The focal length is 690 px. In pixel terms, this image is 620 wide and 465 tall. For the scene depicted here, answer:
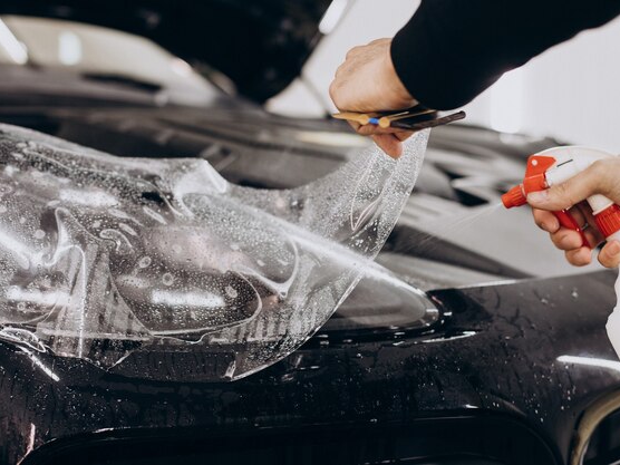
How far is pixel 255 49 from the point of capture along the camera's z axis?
2.37m

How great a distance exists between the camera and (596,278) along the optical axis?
3.96ft

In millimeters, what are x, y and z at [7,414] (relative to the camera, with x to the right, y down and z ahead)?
(-335, 201, 761)

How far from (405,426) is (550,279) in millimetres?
439

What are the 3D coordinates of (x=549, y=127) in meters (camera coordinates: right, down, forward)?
(1.69, -0.74, 4.83)

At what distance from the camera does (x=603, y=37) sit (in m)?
4.45

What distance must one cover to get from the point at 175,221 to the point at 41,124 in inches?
28.7

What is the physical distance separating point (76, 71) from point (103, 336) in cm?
141

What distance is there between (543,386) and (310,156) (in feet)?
2.68

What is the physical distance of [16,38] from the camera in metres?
1.99

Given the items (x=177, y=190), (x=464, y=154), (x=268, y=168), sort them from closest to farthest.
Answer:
(x=177, y=190)
(x=268, y=168)
(x=464, y=154)

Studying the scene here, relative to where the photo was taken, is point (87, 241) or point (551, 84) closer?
point (87, 241)

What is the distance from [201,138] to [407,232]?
2.07ft

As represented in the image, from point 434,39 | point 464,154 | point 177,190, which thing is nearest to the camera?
point 434,39

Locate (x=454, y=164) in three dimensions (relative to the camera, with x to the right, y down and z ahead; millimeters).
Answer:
(355, -167, 1685)

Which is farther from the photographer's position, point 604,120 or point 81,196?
point 604,120

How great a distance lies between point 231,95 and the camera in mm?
2266

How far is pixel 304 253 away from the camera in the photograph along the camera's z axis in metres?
0.97

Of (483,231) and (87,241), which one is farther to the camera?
(483,231)

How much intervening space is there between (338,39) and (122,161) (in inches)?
45.0

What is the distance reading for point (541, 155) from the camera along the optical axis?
2.63 feet

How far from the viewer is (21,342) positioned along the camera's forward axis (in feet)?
2.66

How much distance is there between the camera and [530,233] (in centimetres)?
136
